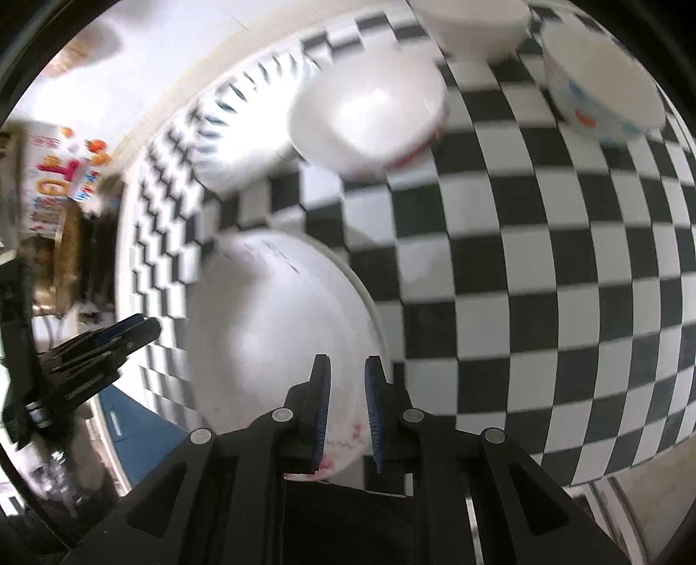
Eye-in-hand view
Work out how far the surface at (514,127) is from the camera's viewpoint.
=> That's 157 mm.
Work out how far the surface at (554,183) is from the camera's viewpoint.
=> That's 149 mm.
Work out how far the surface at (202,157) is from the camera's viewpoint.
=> That's 298 mm.
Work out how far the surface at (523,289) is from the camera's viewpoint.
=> That's 165 mm.
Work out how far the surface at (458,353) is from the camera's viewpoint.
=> That's 184 mm.
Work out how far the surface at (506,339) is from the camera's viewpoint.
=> That's 170 mm.
